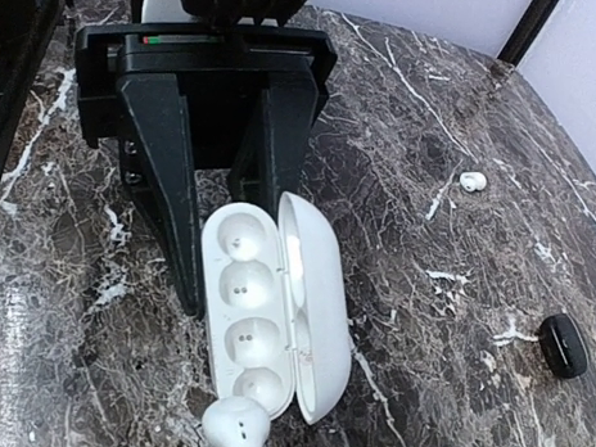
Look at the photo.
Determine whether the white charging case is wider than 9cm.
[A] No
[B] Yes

[A] No

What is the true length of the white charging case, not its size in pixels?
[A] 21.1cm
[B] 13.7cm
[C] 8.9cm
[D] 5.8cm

[D] 5.8cm

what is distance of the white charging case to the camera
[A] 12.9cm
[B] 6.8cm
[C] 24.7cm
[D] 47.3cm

[A] 12.9cm

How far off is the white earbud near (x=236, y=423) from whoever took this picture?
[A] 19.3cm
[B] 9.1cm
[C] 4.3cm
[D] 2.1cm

[B] 9.1cm

